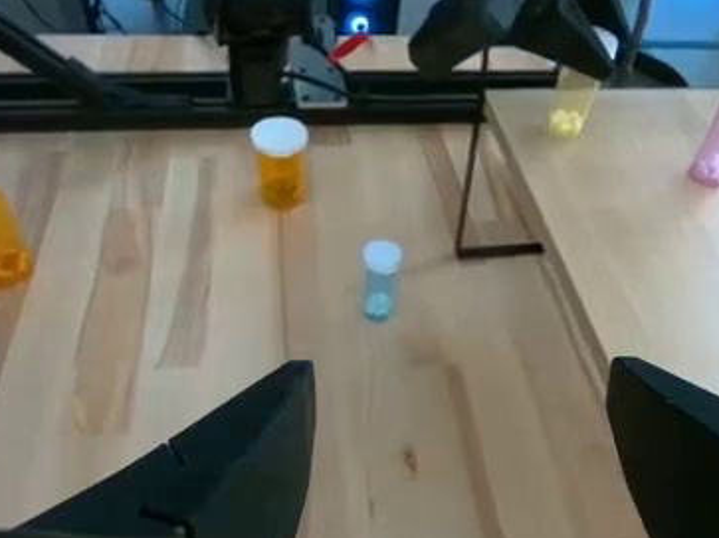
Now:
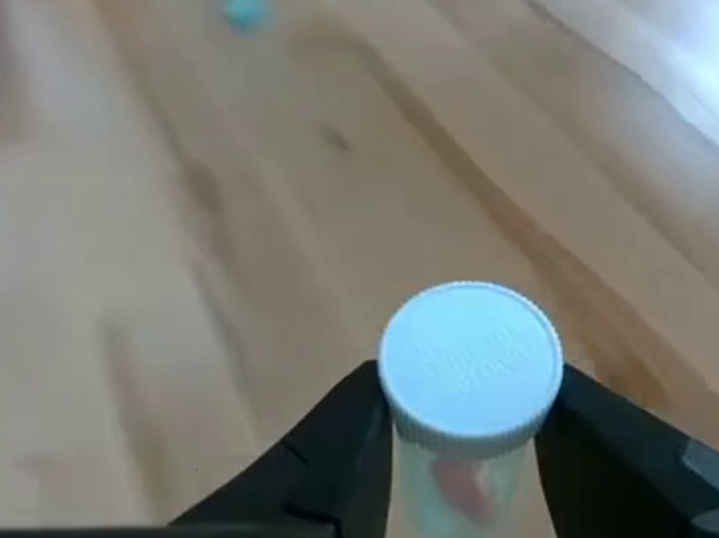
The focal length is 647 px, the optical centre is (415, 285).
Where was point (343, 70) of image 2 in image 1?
[432, 392]
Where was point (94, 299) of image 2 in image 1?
hidden
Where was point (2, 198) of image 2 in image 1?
[162, 413]
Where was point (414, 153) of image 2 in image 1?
[458, 495]
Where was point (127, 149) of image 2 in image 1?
hidden
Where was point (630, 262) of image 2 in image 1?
out of view
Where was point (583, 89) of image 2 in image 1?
[599, 485]
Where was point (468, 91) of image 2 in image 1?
[515, 452]
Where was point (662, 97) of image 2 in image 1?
hidden
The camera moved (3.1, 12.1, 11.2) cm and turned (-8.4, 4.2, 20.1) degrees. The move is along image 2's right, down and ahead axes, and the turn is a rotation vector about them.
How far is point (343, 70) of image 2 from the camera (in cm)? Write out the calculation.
In image 1: (432, 392)
Lens distortion: small
Without the rotation = (432, 392) rotated by (8.4, -4.2, -20.1) degrees = (404, 294)
Shift in y = 294 - 70 = 224 px
Pixels from centre = 294 - 285 = 9 px
Depth = (focal length · move down - pixels from centre · move ahead) / shift = (647 · 12.1 - 9 · 11.2) / 224 = (7828.7 - 100.8) / 224 = 7727.9 / 224 = 34.5 cm
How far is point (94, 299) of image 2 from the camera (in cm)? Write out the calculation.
In image 1: hidden, so can't triangulate
Estimated depth ≈ 26.5 cm
